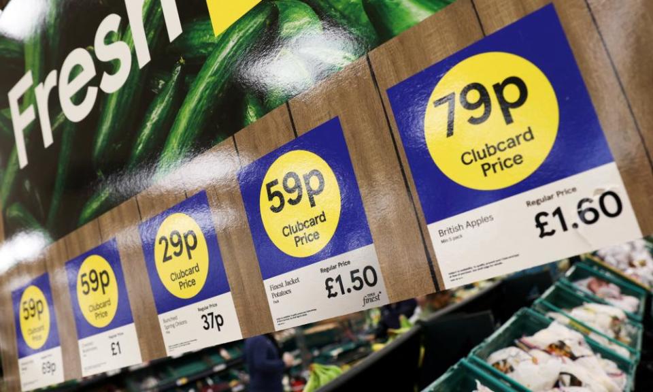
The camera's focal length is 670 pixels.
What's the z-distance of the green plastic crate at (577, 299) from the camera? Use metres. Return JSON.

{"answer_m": 2.35}

